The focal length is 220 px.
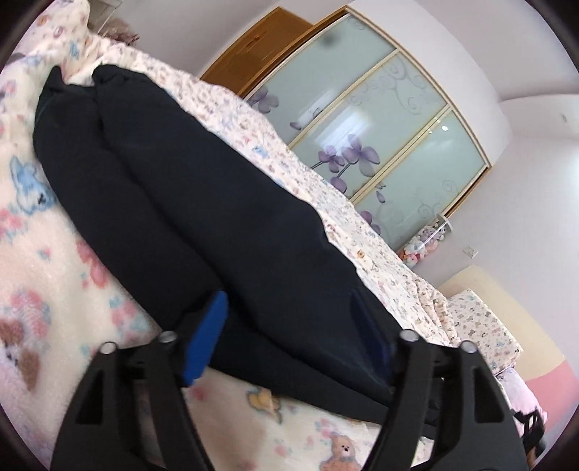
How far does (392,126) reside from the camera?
188.4 centimetres

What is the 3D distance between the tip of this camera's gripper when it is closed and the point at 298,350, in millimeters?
39

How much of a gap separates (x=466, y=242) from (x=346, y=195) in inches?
51.95

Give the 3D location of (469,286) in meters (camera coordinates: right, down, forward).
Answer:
(1.322, 0.355, 1.203)

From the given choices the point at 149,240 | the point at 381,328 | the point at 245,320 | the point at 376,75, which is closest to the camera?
the point at 381,328

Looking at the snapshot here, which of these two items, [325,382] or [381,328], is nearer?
[381,328]

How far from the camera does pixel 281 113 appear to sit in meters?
1.993

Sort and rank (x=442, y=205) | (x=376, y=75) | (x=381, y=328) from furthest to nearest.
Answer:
(x=442, y=205)
(x=376, y=75)
(x=381, y=328)

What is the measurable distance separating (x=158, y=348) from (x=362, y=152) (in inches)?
90.19

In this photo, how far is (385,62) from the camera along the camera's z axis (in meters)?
1.630

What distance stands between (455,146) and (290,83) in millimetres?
1921

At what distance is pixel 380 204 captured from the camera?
217.5 cm

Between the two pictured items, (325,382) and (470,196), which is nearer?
(325,382)

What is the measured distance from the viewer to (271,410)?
9.7cm

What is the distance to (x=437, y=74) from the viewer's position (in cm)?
153.2

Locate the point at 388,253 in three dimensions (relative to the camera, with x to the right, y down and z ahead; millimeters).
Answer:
(557, 89, 1161)

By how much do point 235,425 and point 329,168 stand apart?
223.4cm

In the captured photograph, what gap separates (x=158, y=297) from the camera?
93 millimetres

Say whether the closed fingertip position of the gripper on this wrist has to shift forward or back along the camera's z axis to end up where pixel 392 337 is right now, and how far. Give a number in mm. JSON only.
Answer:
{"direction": "back", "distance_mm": 60}

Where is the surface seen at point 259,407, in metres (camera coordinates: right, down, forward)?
(-0.016, 0.092, 0.095)

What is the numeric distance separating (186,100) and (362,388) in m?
0.568

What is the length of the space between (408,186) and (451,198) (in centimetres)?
60.4

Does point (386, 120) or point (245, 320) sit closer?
point (245, 320)

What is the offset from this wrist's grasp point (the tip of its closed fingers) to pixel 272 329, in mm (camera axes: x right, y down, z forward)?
(-10, 23, 2)

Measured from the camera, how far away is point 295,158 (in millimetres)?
1090

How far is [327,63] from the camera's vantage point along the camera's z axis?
5.703 feet

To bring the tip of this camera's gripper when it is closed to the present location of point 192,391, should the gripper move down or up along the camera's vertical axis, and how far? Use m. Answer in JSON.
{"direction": "down", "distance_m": 0.038}
